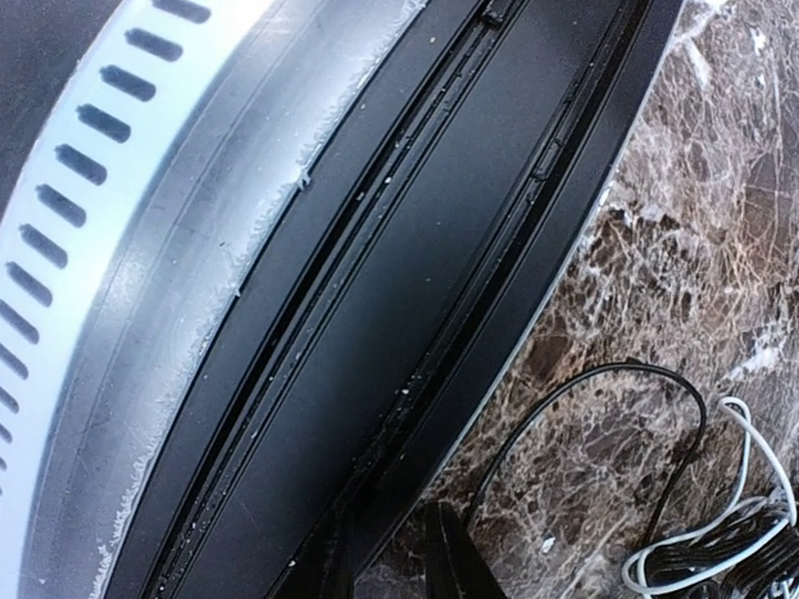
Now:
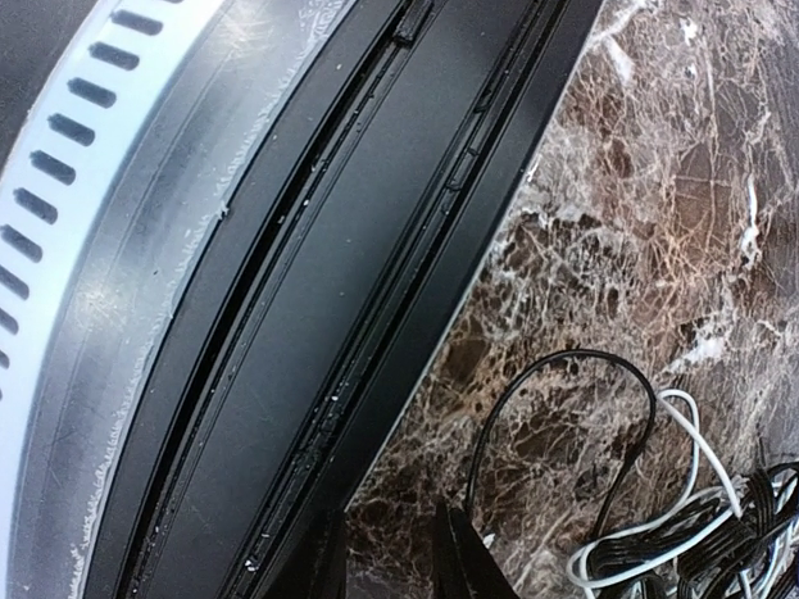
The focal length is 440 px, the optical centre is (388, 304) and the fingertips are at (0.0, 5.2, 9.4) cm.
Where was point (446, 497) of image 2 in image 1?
[514, 499]
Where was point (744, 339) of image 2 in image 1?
[795, 350]
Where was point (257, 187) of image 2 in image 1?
[341, 158]
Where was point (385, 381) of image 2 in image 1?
[464, 376]
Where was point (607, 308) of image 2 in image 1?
[680, 311]
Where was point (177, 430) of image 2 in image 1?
[229, 420]
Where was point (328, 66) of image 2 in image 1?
[422, 37]
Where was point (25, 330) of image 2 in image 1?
[59, 301]
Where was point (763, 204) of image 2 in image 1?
out of view
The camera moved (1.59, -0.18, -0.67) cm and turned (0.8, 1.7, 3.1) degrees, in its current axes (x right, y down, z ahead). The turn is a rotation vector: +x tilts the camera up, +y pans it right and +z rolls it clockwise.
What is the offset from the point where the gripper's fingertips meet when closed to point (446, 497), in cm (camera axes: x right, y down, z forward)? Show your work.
In image 1: (514, 499)
Lens distortion: too large to triangulate
Estimated depth ~ 10.7 cm
Right of the camera ~ 1.5 cm
Down from the camera ~ 5.0 cm
Offset = (right, down, depth) - fingertips = (1.5, 5.0, 10.7) - (0.0, 5.2, 9.4) = (1.5, -0.2, 1.3) cm
Between the fingers? maybe
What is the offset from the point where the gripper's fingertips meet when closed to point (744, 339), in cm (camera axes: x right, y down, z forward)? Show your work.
In image 1: (795, 350)
Lens distortion: too large to triangulate
Estimated depth ~ 11.6 cm
Right of the camera ~ 12.2 cm
Down from the camera ~ 1.2 cm
Offset = (right, down, depth) - fingertips = (12.2, 1.2, 11.6) - (0.0, 5.2, 9.4) = (12.2, -4.0, 2.2) cm
Between the fingers? no
